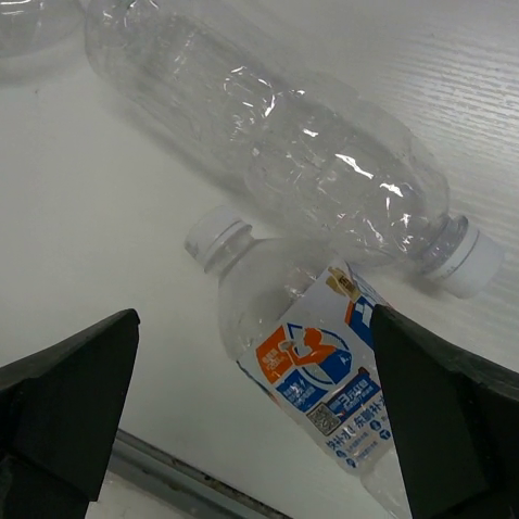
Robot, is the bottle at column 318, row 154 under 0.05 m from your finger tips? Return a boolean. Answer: False
